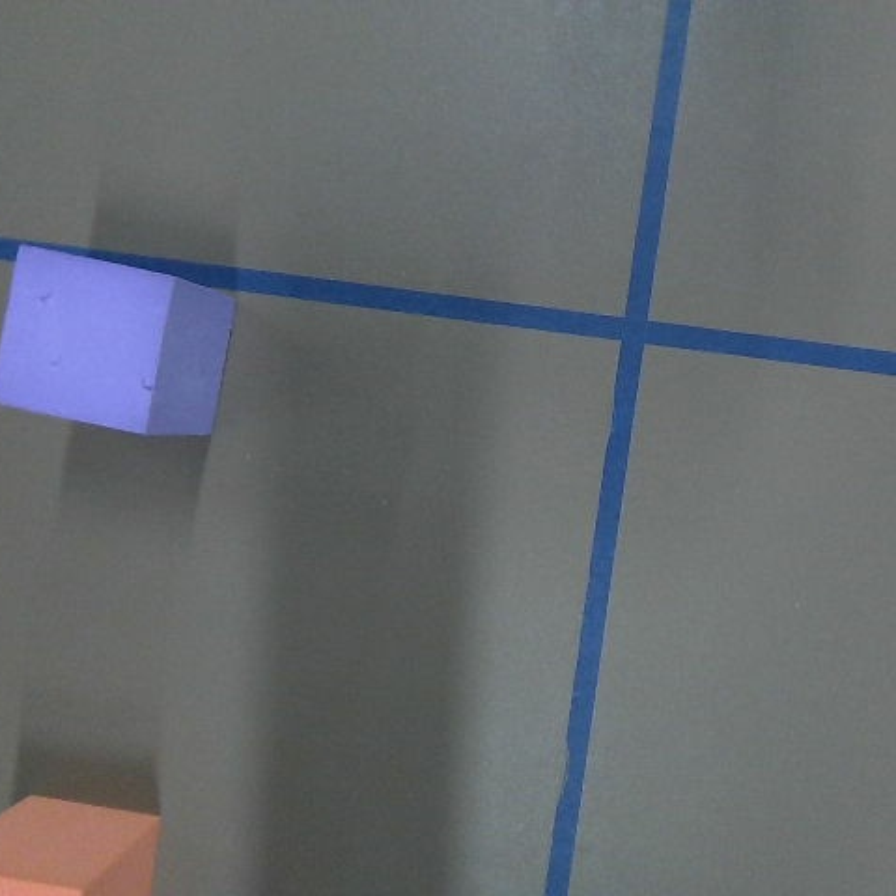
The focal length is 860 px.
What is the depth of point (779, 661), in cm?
37.5
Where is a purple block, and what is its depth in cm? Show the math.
Pixel: (118, 346)
Opposite edges: (98, 425), (129, 267)
Size in the image = √((129 − 98)² + (425 − 267)²) = 161 px
Real size ≈ 6.0 cm
Distance = focal length × real size / size in the image = 860 × 6.0 / 161 = 32.0 cm
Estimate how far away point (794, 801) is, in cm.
37.6
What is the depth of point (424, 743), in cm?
37.9
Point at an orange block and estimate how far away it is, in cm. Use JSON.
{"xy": [51, 848], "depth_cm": 34.5}
